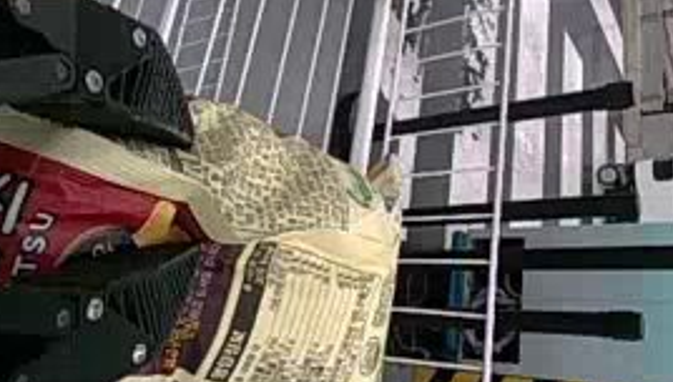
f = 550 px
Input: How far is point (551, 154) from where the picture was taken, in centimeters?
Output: 369.4 cm
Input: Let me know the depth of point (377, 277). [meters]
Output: 0.246 m
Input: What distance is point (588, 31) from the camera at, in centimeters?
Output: 465.0 cm
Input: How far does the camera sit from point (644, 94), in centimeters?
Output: 608.2 cm
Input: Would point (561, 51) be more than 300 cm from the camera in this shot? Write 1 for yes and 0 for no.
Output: 1
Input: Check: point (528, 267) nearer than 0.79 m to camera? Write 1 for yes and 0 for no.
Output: 0
